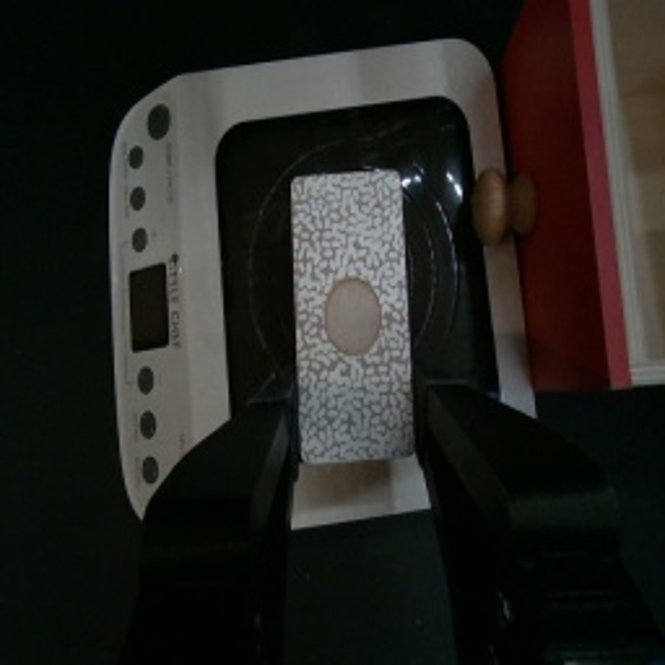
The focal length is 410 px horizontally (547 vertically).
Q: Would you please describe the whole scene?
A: A black two-fingered gripper holds a patterned rectangular block with a plain oval in its middle over a white cooktop with a black top. The cooktop has a row of round buttons and a small display along its left side. At the right is a red drawer or box with a wooden knob, and the surroundings are dark.
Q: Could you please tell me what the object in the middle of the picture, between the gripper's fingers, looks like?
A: A rectangular block with a speckled pattern
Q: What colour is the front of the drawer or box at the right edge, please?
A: Red
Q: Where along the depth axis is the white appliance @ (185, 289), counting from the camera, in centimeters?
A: Approx. 18.1 cm.
